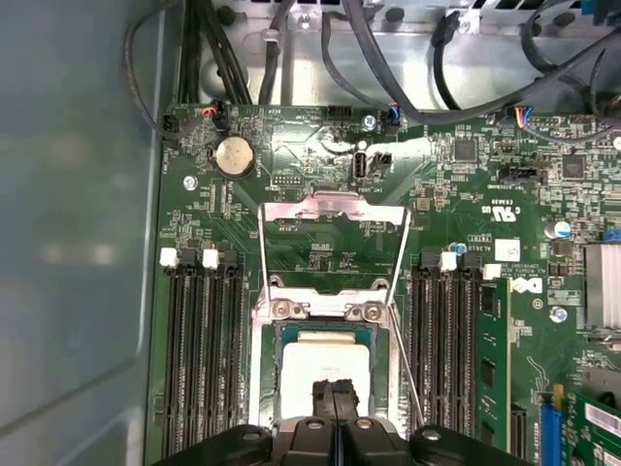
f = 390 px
Quick one: how much further out is pixel (310,348) than pixel (72,423)? [m]
0.05 meters
is pixel (363,410) further away than 0.4 meters from cam
Return a boolean.
false
Please estimate how far pixel (453,139) lies from pixel (257,371). [m]
0.16 meters
distance from camera to pixel (176,206)? [m]
0.20 meters
Pixel (176,206) and pixel (524,448): distance? [m]
0.22 meters
